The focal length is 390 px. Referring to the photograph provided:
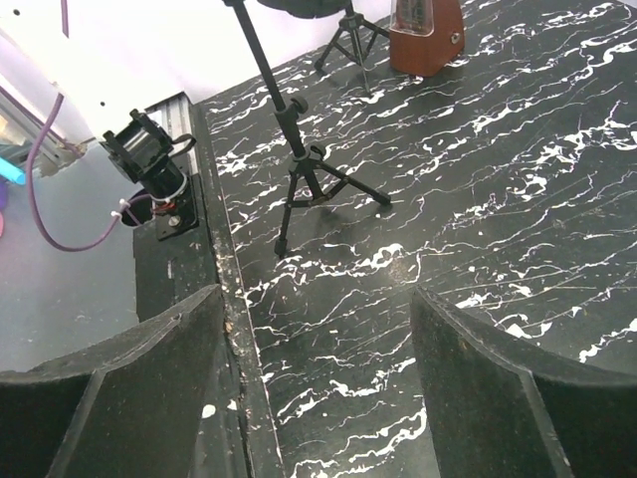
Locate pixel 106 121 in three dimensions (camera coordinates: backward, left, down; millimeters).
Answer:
(-515, 282, -161)

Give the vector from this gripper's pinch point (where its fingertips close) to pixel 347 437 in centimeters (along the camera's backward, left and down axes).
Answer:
(-21.6, -2.9, 16.3)

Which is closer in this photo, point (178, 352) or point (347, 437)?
point (178, 352)

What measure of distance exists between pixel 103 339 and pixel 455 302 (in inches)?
17.78

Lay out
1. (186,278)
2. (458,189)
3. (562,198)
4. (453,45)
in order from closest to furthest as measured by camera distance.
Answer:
(562,198)
(458,189)
(186,278)
(453,45)

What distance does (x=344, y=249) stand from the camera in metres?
0.491

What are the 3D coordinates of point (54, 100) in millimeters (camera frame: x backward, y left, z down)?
(-771, 529, -285)

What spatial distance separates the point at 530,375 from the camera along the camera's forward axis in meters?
0.066

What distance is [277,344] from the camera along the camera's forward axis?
44.2 centimetres

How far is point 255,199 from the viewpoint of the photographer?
1.940 ft

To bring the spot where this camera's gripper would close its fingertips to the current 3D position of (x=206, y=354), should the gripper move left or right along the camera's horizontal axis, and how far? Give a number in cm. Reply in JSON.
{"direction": "left", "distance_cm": 3.5}

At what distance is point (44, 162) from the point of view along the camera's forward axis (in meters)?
0.859

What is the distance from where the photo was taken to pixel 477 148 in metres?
0.525

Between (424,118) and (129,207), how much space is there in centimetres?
50.8

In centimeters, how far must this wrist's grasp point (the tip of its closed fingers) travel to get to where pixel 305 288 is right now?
32.7

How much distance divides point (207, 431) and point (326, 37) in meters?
0.782

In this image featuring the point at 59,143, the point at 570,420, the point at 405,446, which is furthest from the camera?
the point at 59,143

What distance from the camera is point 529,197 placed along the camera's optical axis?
0.458 meters

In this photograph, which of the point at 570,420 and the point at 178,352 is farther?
the point at 178,352

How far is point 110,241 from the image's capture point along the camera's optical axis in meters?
0.634

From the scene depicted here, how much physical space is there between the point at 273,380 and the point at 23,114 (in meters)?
0.750

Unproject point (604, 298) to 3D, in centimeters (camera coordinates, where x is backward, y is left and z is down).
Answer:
(-37.0, -27.4, 5.3)

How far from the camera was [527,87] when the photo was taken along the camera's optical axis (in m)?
0.565

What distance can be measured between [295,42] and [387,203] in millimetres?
509

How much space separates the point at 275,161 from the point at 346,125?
5.09 inches

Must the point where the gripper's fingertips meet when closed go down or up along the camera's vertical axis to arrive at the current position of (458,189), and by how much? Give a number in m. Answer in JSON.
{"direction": "up", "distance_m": 0.087}

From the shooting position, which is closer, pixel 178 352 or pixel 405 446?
pixel 178 352
